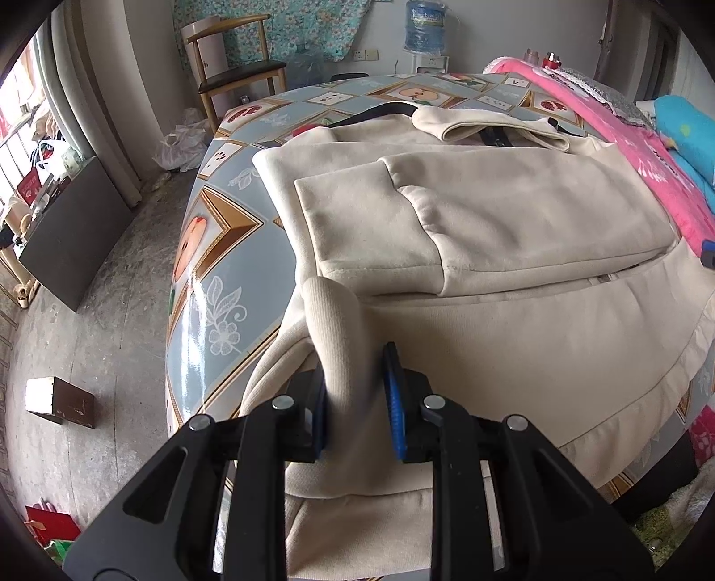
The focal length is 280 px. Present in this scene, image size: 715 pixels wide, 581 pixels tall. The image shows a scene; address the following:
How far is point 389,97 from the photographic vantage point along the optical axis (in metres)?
0.359

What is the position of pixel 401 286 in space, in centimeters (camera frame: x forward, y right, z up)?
(13.7, 2.2, -0.1)

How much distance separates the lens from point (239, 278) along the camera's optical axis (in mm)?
173

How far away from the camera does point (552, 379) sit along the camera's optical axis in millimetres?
112

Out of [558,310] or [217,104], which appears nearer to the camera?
[558,310]

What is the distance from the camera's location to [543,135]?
234 millimetres

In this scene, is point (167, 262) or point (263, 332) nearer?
point (263, 332)

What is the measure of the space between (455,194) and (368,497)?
20.1 cm

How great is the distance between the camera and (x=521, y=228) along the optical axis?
0.577ft

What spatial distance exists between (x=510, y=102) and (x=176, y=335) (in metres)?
0.616

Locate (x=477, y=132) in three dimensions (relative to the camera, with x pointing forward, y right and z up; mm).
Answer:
(264, 140, 178)

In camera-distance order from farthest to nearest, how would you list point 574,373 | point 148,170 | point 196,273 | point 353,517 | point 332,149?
point 148,170, point 332,149, point 196,273, point 574,373, point 353,517

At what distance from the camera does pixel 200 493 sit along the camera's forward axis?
0.143 feet

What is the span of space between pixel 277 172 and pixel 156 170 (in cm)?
152.6

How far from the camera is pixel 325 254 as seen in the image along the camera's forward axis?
0.484 ft

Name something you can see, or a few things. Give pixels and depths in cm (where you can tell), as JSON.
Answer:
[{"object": "table", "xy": [214, 250], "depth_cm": 19.2}, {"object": "ribbed hem", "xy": [333, 322], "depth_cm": 10.2}, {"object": "small box", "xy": [60, 400]}, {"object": "collar", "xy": [486, 125]}, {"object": "water bottle", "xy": [425, 27]}, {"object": "dark board", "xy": [75, 233]}]

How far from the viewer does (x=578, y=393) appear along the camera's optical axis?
0.105 meters

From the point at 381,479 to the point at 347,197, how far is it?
16.4 cm
